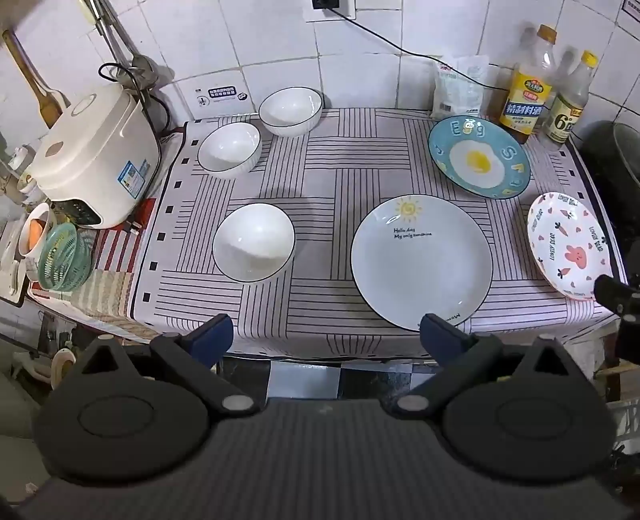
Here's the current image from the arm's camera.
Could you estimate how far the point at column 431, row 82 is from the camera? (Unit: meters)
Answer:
approx. 0.494 meters
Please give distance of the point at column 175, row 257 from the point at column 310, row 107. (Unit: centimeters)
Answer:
approx. 36.7 centimeters
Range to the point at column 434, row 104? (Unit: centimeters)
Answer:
approx. 50.7 centimeters
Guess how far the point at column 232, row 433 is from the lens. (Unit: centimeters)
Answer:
approx. 5.0 centimeters
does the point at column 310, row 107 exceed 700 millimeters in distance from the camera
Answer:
no
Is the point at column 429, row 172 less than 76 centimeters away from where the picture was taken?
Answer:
yes
